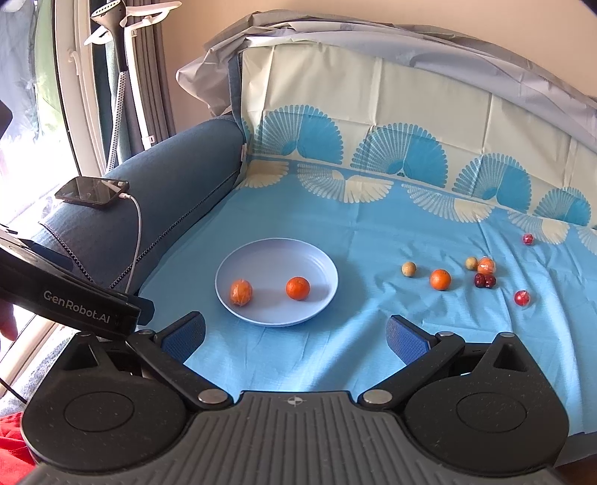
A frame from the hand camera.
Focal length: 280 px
the plate at <266, 263> measured width: 7.7 inches
straight-line distance the plate at <266, 263> to the phone at <96, 192>: 13.2 inches
